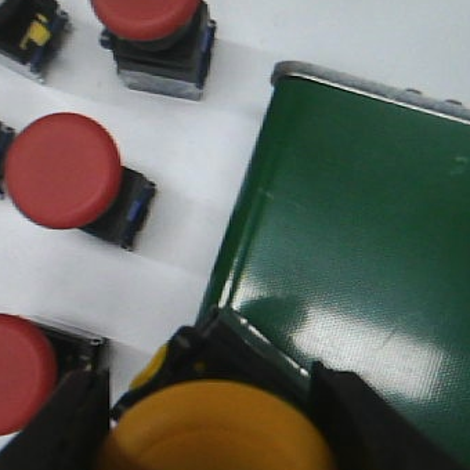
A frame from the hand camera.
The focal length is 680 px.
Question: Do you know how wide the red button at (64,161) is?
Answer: about 3.8 cm

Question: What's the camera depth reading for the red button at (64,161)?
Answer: about 21.6 cm

